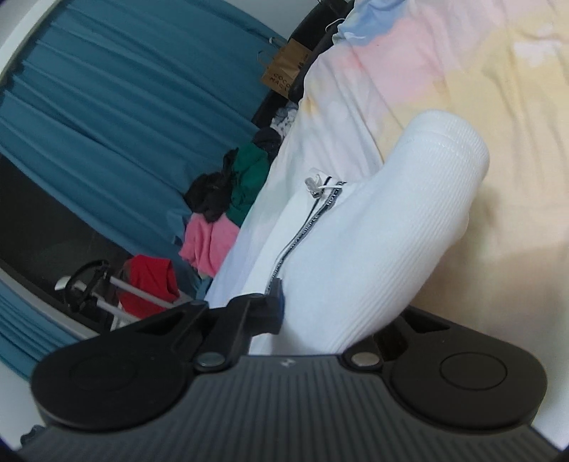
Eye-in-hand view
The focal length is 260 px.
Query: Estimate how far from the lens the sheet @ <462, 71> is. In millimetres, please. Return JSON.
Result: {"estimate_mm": 206}
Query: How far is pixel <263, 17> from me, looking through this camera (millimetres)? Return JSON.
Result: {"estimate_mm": 1319}
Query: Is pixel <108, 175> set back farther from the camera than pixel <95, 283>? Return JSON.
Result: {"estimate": true}
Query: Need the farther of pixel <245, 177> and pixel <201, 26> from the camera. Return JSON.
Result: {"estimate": "pixel <201, 26>"}
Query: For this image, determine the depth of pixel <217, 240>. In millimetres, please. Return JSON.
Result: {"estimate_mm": 1182}
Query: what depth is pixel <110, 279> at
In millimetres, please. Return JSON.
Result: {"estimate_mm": 1055}
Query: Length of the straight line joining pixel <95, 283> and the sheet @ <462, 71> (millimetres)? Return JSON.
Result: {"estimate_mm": 1353}
